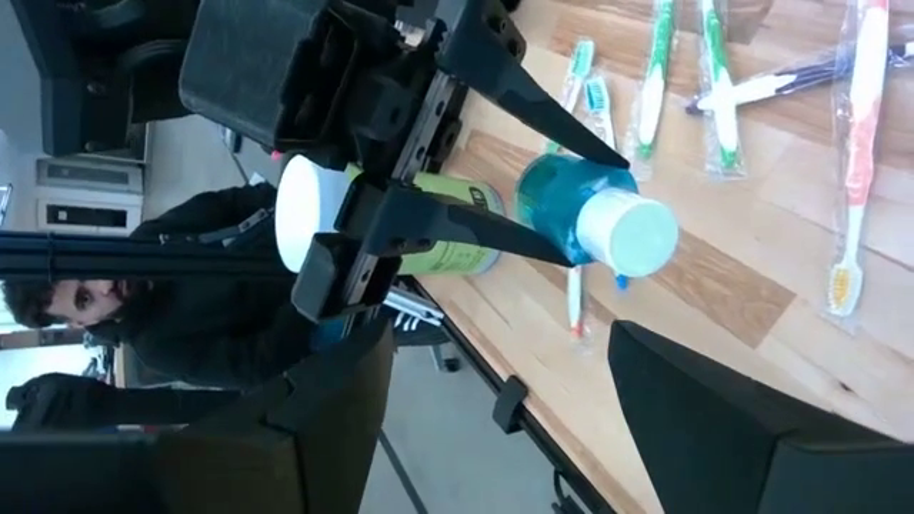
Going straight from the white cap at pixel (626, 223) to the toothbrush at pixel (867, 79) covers 24.5 cm.
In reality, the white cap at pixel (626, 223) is 2.9 cm wide.
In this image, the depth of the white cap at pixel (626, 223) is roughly 12.7 cm.
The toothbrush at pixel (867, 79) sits 25.9 cm from the camera.
